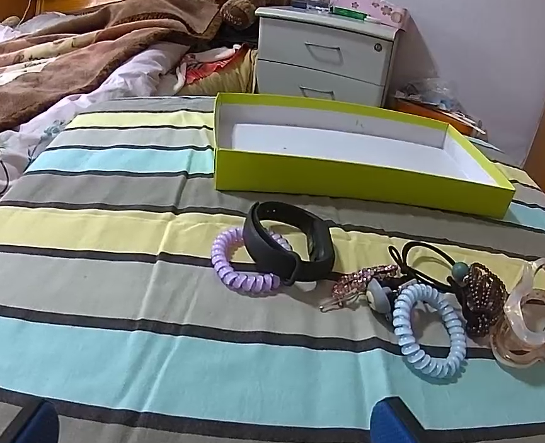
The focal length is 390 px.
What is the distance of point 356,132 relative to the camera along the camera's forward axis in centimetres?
43.0

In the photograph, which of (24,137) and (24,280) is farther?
(24,137)

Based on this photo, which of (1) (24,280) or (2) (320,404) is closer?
(2) (320,404)

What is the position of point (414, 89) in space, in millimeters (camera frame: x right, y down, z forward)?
(548, -515, 1353)

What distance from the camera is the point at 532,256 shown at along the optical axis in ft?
0.955

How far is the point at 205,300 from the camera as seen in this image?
20.2 centimetres

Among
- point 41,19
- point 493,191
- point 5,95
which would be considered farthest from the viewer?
point 41,19

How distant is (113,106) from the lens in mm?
445

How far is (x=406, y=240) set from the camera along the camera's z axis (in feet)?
0.903

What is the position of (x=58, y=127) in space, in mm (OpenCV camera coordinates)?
(-330, -163, 538)

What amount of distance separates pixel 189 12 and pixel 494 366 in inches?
49.89

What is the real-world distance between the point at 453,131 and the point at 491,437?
0.359 metres

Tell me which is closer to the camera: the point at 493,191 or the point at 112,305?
the point at 112,305

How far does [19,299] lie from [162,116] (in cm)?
28.7

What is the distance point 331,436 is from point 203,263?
0.404 ft

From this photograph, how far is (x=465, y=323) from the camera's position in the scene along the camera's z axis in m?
0.214

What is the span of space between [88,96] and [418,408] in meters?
0.682

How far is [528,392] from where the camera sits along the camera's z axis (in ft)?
0.579

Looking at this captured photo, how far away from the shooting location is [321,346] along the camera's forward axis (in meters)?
0.187

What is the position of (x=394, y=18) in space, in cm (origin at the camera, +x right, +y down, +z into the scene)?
(43.8, -71.0, 116.6)

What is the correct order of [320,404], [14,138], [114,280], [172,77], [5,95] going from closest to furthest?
1. [320,404]
2. [114,280]
3. [14,138]
4. [5,95]
5. [172,77]

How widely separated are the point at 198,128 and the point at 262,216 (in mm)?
180

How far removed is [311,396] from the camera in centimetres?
16.3
